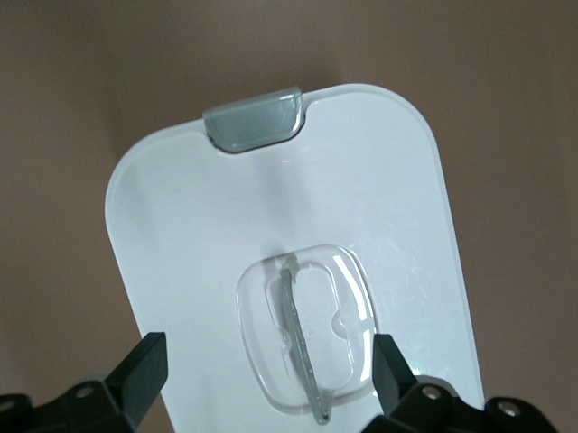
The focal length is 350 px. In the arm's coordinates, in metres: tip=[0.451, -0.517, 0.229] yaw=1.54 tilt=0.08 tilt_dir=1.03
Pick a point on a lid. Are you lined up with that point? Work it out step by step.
Lid: pixel (269, 256)
Spot straight below the gripper: (269, 291)
Offset right in the picture ≈ 0.001 m
Offset up in the picture ≈ 0.027 m
Picture right, in the arm's axes = (cos(yaw), sin(yaw)) = (cos(1.54), sin(1.54)) = (0.031, 1.000)
Picture up, in the arm's axes = (-sin(yaw), cos(yaw)) = (-1.000, 0.031)
Move = offset right · picture right + offset up · picture up = 0.001 · (0.031, 1.000) + 0.027 · (-1.000, 0.031) = (-0.027, 0.002) m
Target = tip + move = (0.451, -0.517) + (-0.027, 0.002) = (0.424, -0.515) m
Length of the move = √((-0.027)² + 0.002²) = 0.027 m
Lined up (within 0.02 m)? 0.027 ≥ 0.02, so no
